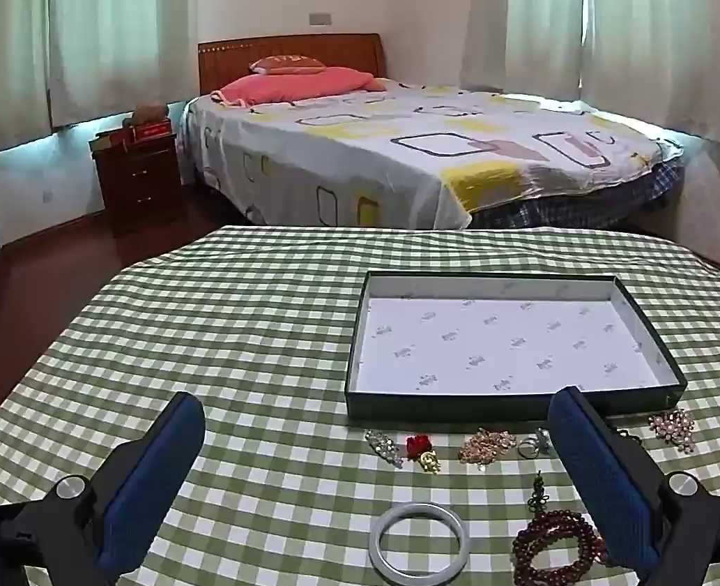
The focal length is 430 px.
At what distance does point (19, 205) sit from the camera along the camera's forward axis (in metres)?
1.88

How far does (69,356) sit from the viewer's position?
0.44 meters

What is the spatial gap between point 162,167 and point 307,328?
1939 millimetres

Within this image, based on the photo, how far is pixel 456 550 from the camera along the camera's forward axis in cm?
25.6

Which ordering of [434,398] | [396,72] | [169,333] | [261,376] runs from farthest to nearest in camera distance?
1. [396,72]
2. [169,333]
3. [261,376]
4. [434,398]

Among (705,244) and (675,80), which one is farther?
(705,244)

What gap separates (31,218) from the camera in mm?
1956

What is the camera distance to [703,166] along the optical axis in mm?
1347

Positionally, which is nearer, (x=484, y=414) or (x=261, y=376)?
(x=484, y=414)

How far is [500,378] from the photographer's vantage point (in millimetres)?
403

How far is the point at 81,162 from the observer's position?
2021mm

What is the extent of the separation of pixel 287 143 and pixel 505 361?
3.404 ft

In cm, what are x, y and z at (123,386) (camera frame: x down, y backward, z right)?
(10.2, -40.5, -25.6)

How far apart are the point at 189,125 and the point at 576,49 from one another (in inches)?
81.14

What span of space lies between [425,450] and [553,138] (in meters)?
1.19

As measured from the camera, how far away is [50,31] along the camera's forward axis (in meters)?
1.50

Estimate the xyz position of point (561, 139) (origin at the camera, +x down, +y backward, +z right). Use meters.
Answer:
(-0.484, -1.192, 0.638)
